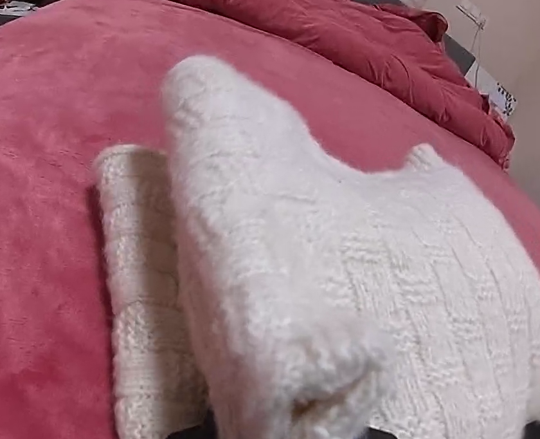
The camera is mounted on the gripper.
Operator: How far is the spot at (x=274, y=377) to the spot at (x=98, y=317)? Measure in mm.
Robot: 79 millimeters
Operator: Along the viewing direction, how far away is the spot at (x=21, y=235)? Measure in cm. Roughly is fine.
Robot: 14 centimeters
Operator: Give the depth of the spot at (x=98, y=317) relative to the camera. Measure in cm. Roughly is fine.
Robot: 13 centimeters
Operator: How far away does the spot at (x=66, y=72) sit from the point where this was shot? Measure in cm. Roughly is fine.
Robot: 29 centimeters
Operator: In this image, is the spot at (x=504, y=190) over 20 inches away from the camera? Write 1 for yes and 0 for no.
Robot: 1
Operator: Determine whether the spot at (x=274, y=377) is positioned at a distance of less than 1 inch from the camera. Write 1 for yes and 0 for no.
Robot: 0
